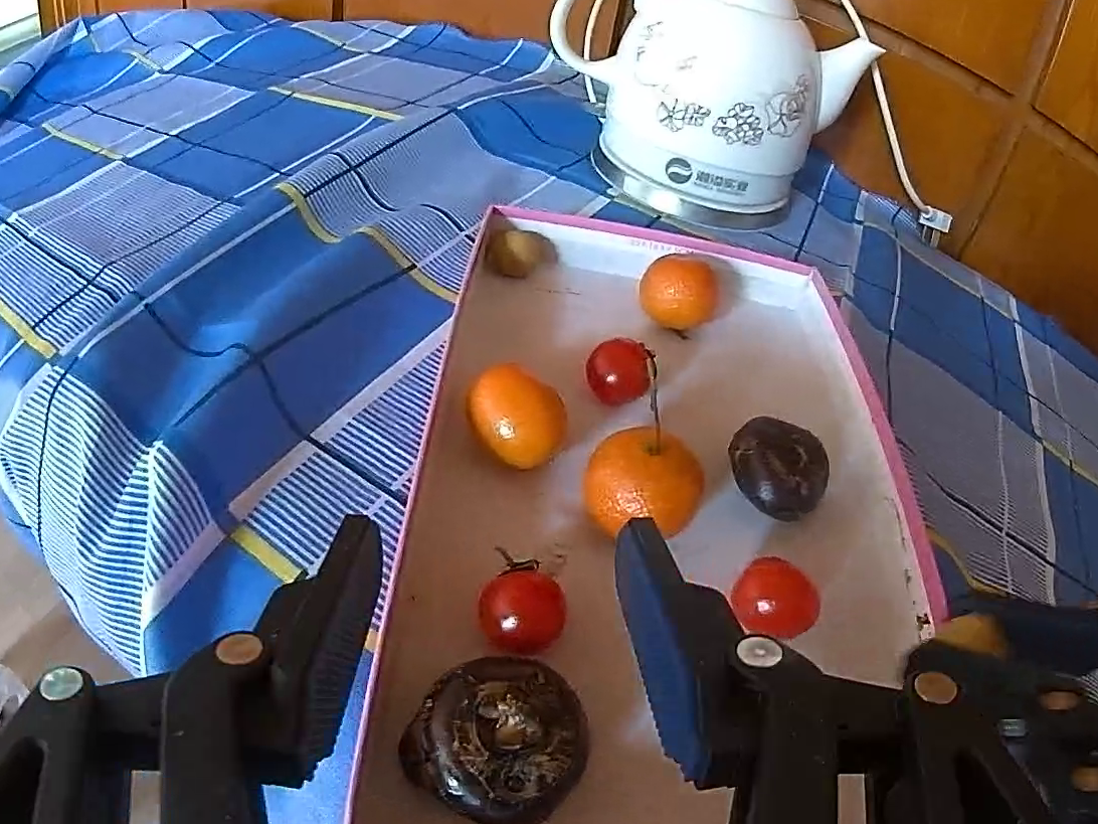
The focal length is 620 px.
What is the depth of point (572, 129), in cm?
46.7
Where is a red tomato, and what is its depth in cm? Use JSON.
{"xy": [524, 611], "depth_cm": 16.7}
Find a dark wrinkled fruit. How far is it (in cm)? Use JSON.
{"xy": [497, 739], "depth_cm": 13.4}
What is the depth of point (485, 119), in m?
0.435
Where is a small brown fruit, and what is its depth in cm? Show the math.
Position in the image: (519, 252)
Opposite edges: (486, 244), (546, 263)
Apparent size = sqrt((546 - 486)^2 + (263 - 244)^2) = 63 px
Real size ≈ 3.3 cm
Depth = focal length * real size / apparent size = 620 * 3.3 / 63 = 32.5 cm
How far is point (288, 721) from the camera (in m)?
0.066
